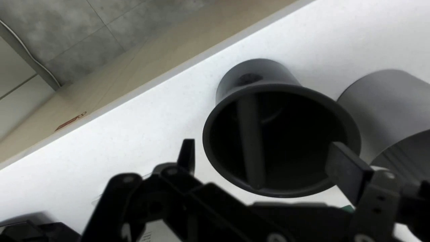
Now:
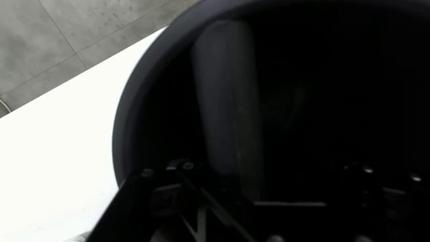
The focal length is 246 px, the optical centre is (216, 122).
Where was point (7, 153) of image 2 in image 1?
[119, 125]
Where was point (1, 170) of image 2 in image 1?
[116, 134]
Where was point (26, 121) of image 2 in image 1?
[131, 108]
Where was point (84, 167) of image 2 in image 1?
[162, 132]
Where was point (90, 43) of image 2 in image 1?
[117, 15]
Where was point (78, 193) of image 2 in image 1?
[157, 146]
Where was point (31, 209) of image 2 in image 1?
[130, 155]
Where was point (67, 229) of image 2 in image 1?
[150, 166]
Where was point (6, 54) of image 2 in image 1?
[46, 27]
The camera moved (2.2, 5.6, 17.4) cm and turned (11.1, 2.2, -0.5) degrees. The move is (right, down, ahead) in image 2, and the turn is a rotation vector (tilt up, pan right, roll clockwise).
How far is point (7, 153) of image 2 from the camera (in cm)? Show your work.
Match in image 1: (119, 125)
Lens distortion: small
Without the rotation = (119, 125) rotated by (-11.1, -2.2, 0.5) degrees = (105, 173)
Shift in x = 105 - 7 = 98 px
Pixels from centre = 105 - 216 = -111 px
Depth = (focal length · move right - pixels from centre · move ahead) / shift = (246 · 2.2 - (-111) · 17.4) / 98 = (541.2 - (-1931.4)) / 98 = 2472.6 / 98 = 25.2 cm
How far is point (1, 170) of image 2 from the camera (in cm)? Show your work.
Match in image 1: (116, 134)
Lens distortion: small
Without the rotation = (116, 134) rotated by (-11.1, -2.2, 0.5) degrees = (101, 183)
Shift in x = 101 - 1 = 100 px
Pixels from centre = 101 - 216 = -115 px
Depth = (focal length · move right - pixels from centre · move ahead) / shift = (246 · 2.2 - (-115) · 17.4) / 100 = (541.2 - (-2001)) / 100 = 2542.2 / 100 = 25.4 cm
